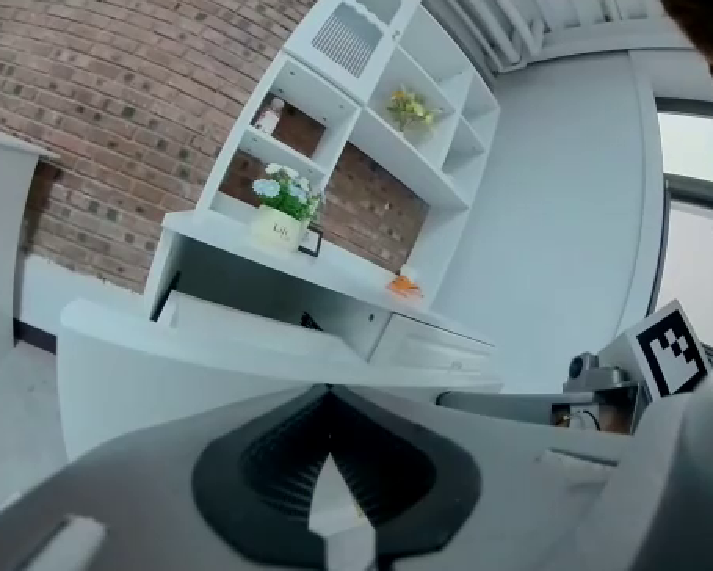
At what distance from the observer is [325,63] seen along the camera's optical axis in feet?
1.700

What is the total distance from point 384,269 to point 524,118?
141.7cm

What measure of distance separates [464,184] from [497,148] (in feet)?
1.945

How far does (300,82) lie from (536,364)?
4.707 ft

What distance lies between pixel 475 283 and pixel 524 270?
0.259 meters

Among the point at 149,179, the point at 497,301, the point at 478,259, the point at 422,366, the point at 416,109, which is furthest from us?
the point at 478,259

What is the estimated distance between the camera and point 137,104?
0.480 meters

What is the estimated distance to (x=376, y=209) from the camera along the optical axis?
3.829 ft

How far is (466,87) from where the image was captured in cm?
86.4

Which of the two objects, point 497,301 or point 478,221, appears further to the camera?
point 478,221

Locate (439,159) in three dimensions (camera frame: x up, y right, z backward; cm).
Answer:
(51.2, 35.0, -88.6)

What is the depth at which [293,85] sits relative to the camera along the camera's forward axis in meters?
0.594

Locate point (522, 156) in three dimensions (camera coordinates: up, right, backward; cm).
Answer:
(76.3, 102.8, -119.3)

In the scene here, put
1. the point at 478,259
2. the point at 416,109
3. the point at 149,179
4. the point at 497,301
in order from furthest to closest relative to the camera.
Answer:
1. the point at 478,259
2. the point at 497,301
3. the point at 416,109
4. the point at 149,179

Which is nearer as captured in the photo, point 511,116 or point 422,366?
point 422,366

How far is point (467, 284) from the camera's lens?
4.163 feet

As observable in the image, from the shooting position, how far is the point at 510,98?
1308 millimetres

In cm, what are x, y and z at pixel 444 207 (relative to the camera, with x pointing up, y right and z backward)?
(39.9, 46.3, -117.8)

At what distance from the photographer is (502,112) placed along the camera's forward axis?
4.403ft

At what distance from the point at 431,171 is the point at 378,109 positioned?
1.207ft

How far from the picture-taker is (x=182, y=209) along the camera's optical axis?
701 mm

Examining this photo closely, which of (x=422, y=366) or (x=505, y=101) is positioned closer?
(x=422, y=366)

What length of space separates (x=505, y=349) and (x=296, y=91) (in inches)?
54.09
